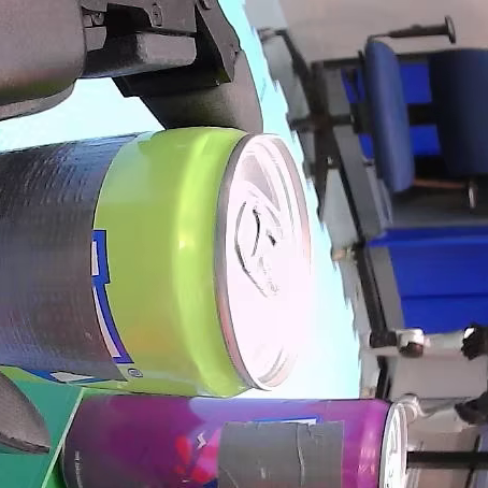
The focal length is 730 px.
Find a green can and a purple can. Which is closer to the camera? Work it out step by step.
Green can: pixel (137, 263), depth ≈ 13.1 cm
Purple can: pixel (163, 456), depth ≈ 28.5 cm
Depths: 13.1 < 28.5
Closer: green can
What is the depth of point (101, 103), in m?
0.359
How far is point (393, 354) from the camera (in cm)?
237.9
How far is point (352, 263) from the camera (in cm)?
304.8
